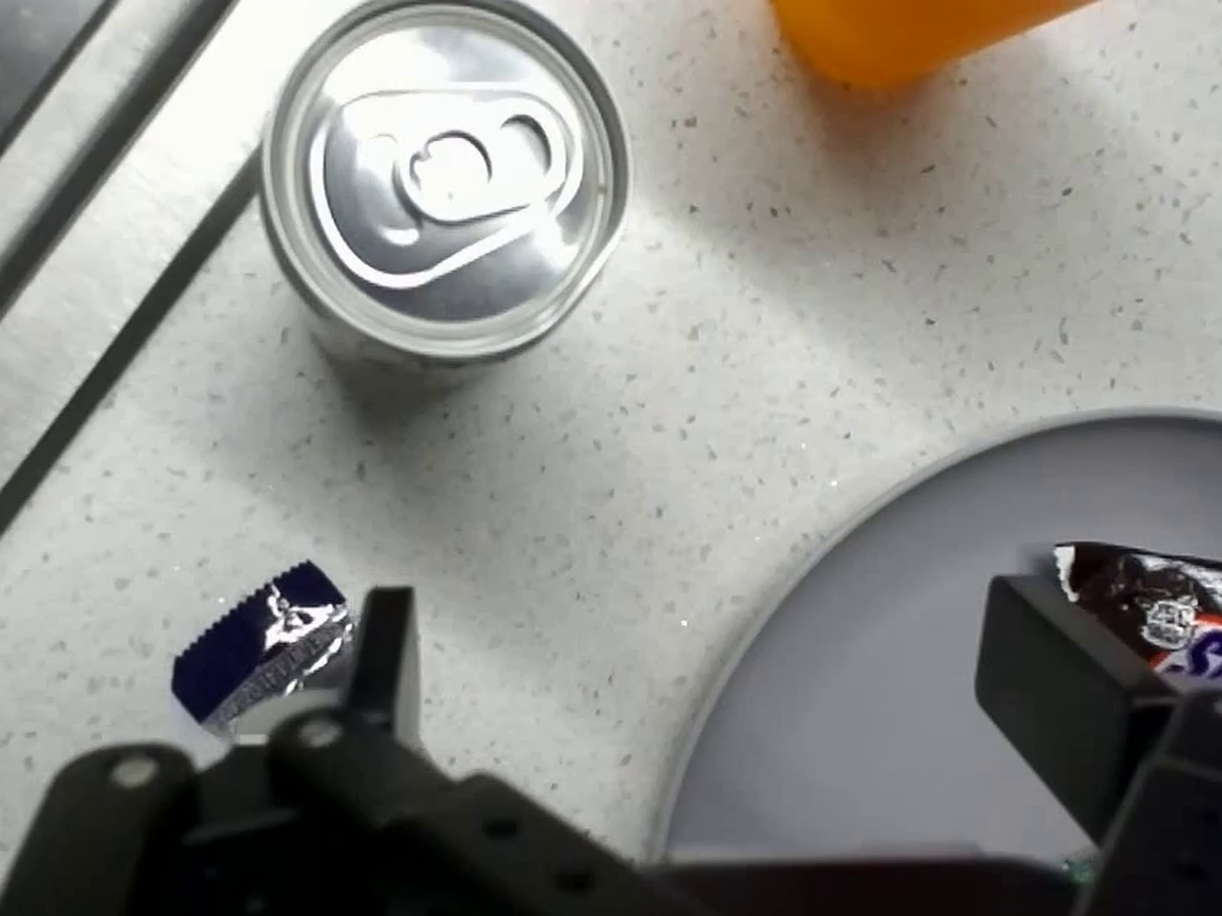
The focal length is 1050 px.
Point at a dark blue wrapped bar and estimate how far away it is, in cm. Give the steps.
Pixel: (262, 646)
Endpoints: (181, 703), (342, 599)
Apparent span = sqrt((342 - 181)^2 + (703 - 599)^2) = 192 px
Actual span: about 4.5 cm
Distance = focal length * actual span / apparent span = 1050 * 4.5 / 192 = 24.6 cm
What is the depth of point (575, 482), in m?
0.265
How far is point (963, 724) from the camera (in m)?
0.281
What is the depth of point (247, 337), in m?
0.252
